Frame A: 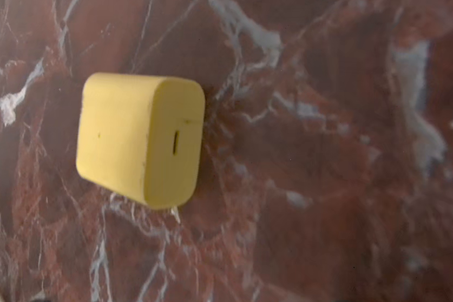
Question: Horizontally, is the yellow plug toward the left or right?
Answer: left

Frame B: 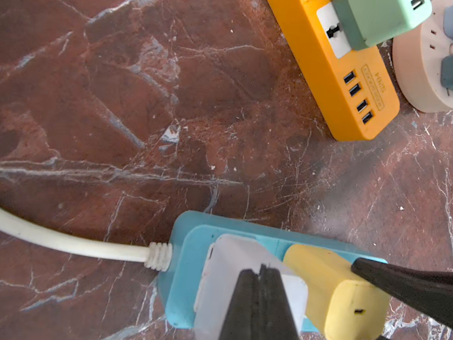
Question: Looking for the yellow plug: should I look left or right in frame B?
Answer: right

